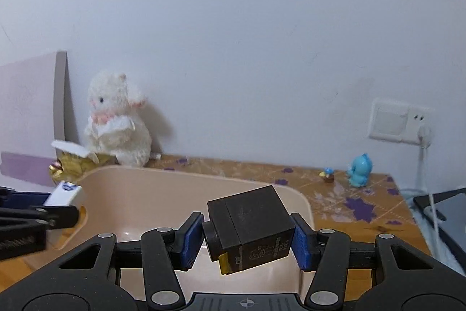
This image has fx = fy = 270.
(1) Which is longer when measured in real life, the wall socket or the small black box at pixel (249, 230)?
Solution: The wall socket.
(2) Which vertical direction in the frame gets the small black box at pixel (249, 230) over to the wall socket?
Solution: Up.
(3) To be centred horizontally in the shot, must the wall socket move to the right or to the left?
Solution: Left.
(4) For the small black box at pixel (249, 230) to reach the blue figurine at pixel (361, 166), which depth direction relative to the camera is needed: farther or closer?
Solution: Farther.
